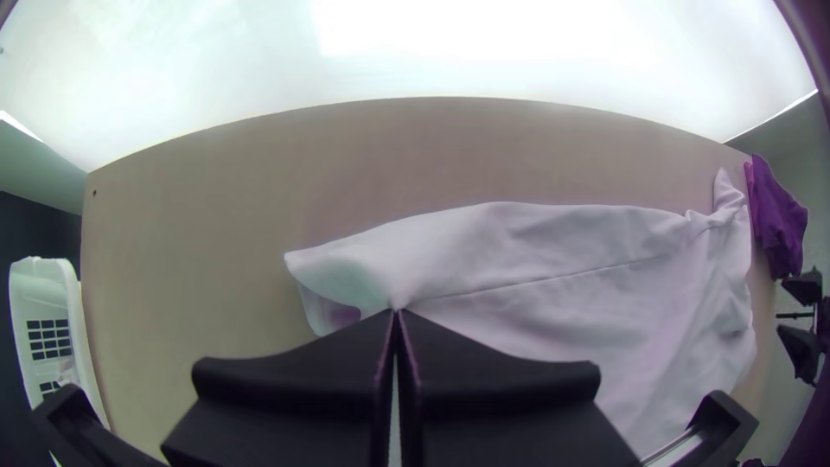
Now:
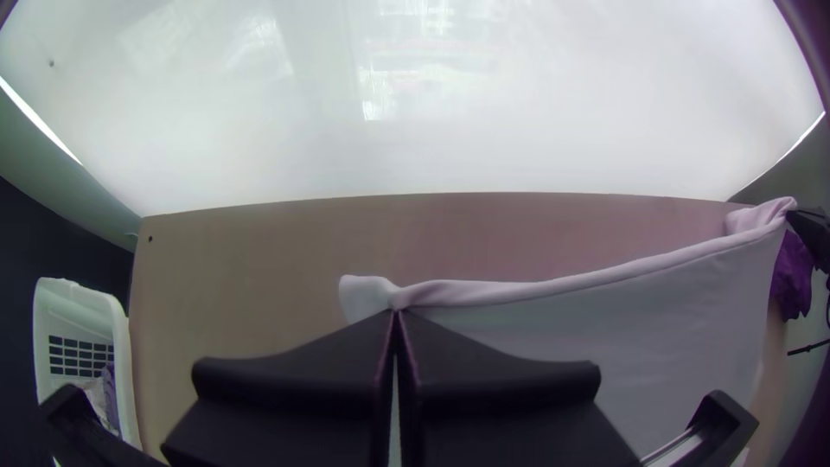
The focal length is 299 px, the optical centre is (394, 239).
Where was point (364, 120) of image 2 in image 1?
[311, 47]
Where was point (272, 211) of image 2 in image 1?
[200, 139]
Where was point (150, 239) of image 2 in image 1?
[95, 193]
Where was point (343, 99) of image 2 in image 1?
[287, 27]
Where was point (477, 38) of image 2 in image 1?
out of view
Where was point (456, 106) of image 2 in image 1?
[409, 26]
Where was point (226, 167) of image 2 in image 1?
[177, 114]
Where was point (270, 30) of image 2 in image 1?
out of view
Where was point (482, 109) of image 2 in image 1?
[439, 28]
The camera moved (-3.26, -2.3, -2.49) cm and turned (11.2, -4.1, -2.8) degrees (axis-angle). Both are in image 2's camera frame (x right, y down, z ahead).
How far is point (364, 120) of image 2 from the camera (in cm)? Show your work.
Match in image 1: (311, 47)
Lens distortion: too large to triangulate
Estimated depth ≈ 42.4 cm
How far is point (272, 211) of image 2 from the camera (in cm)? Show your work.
Match in image 1: (200, 139)
Lens distortion: too large to triangulate
Estimated depth ≈ 23.8 cm
